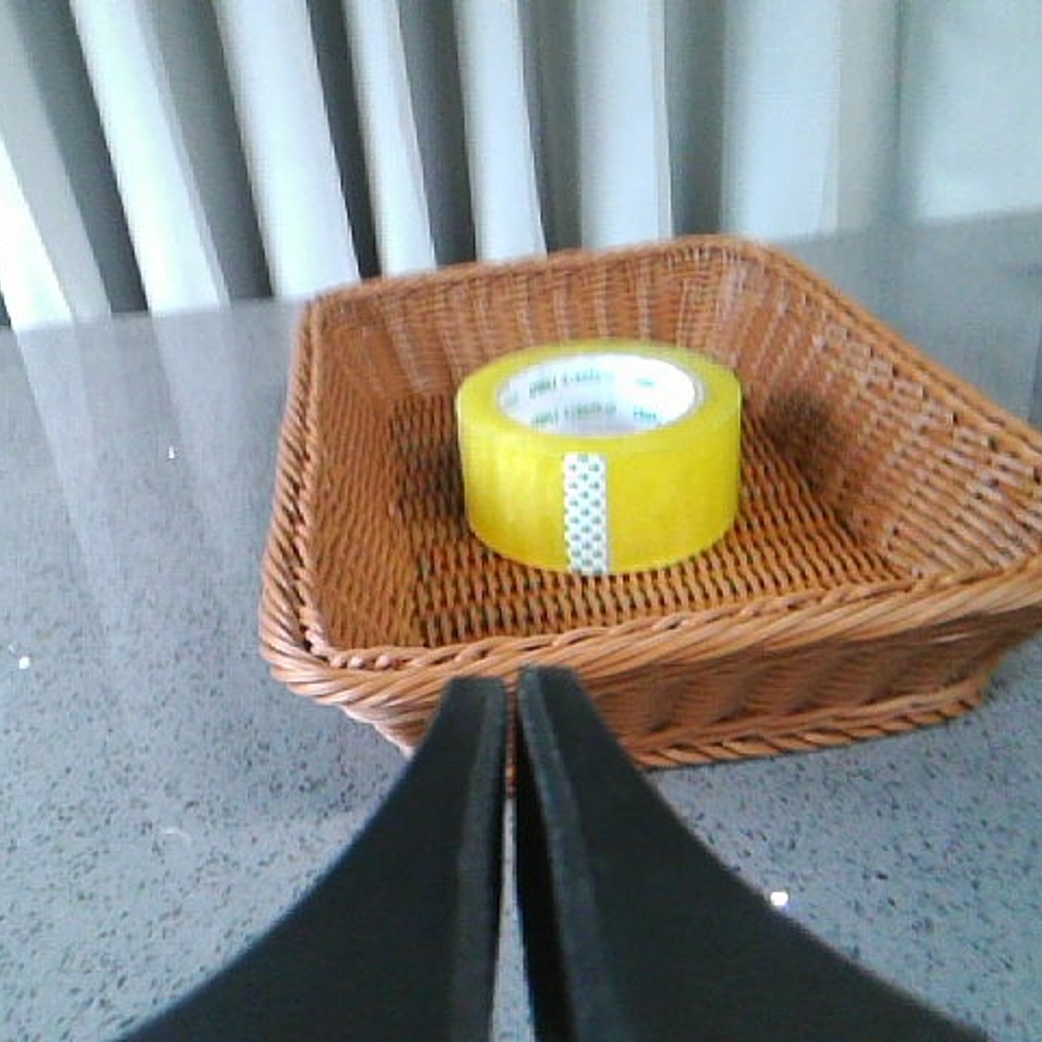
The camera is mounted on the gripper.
(1) How much is the width of the tape? (Unit: centimeters) A rough figure will do. Reply in plain English.
Solution: For the tape, the width is 10 centimeters.
(2) Could you estimate how far the tape is from the camera? (Unit: centimeters) A rough figure will do. Reply in plain English.
Solution: The z-distance from the camera to the tape is 37 centimeters.
